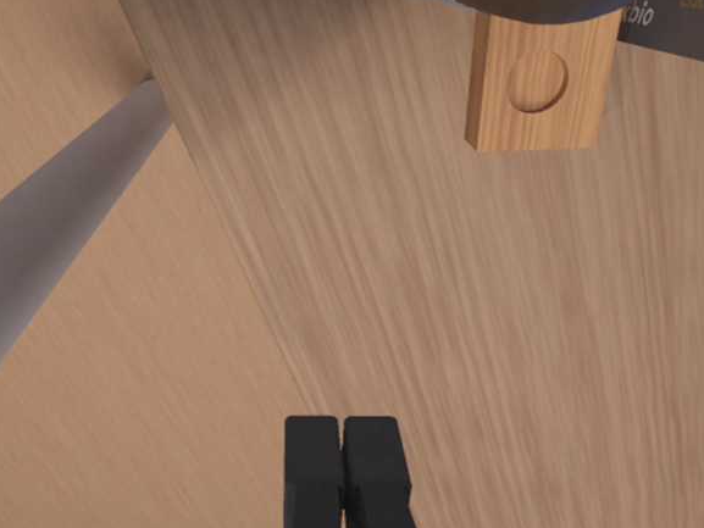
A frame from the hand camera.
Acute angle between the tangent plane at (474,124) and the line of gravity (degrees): 1
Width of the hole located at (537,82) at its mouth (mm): 25
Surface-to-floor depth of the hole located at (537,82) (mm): 5
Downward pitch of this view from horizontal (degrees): 62
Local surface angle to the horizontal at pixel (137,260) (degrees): 0
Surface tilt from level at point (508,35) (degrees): 0
